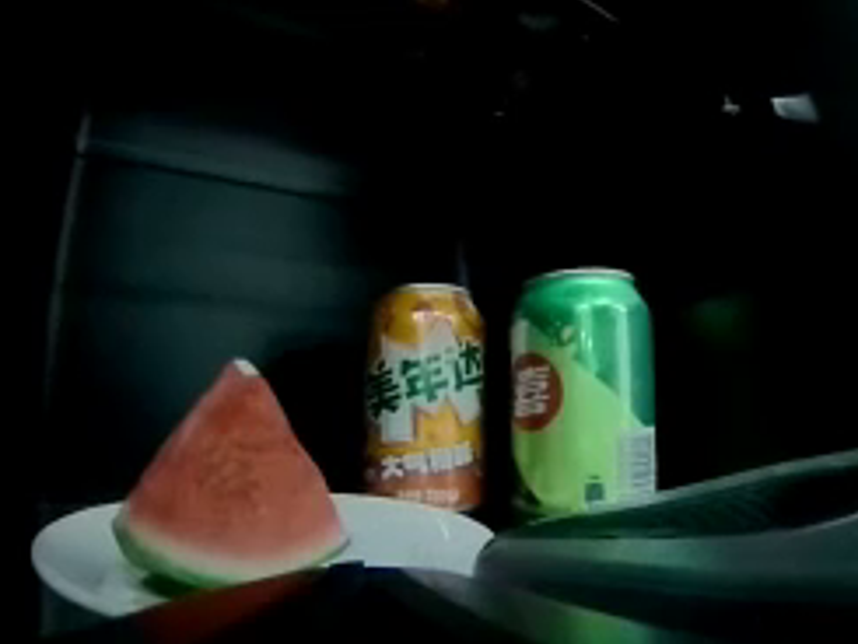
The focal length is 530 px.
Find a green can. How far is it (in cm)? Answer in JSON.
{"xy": [583, 351], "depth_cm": 20.7}
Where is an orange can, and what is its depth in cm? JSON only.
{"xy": [425, 344], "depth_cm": 24.3}
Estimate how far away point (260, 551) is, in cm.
14.6
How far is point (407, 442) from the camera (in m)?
0.238
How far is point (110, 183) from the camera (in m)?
0.289
